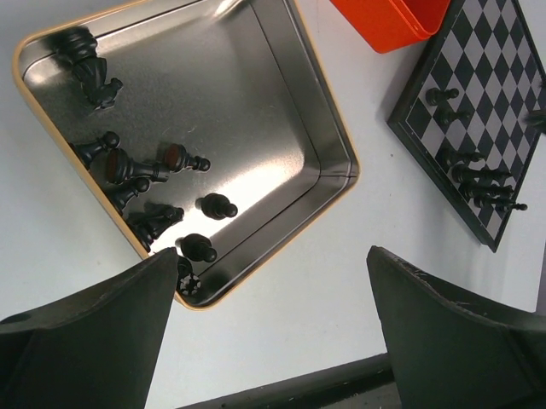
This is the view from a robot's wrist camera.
I need the 3D location of the round-headed black pawn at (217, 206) in the camera's coordinate frame (x forward, y left, z up). What is it in centimetres?

(25.9, 4.6, 0.0)

